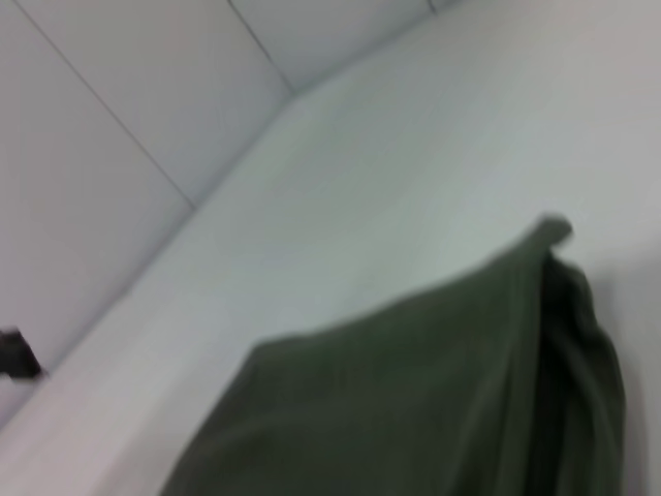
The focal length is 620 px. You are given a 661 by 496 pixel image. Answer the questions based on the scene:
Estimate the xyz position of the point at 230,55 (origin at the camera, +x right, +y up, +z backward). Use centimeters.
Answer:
(-21.5, 39.9, -128.3)

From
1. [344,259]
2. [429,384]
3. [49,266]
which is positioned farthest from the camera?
[49,266]

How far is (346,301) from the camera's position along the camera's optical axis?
485mm

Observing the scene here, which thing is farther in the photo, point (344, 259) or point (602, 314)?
point (344, 259)

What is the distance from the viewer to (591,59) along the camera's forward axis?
54.4 cm

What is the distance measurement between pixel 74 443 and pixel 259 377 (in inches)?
10.64

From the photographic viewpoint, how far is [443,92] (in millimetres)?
726

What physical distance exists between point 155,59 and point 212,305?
0.67 meters

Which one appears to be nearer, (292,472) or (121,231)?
(292,472)

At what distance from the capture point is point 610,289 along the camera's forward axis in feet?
1.05

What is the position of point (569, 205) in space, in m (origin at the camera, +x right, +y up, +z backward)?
(0.147, 0.029, -0.397)

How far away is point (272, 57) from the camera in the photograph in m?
1.35

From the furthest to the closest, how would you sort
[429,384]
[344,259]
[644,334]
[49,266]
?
[49,266], [344,259], [429,384], [644,334]

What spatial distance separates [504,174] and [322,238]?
202 millimetres

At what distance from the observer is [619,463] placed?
244 mm

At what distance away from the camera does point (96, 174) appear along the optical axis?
1.03 m

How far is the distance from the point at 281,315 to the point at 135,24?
2.708 feet

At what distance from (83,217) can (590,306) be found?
87.2cm

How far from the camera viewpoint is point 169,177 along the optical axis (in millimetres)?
1132

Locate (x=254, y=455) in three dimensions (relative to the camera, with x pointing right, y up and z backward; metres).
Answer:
(-0.051, -0.128, -0.394)

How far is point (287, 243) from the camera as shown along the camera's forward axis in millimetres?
673

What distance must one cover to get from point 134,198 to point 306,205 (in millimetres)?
462

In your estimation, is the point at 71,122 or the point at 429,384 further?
the point at 71,122
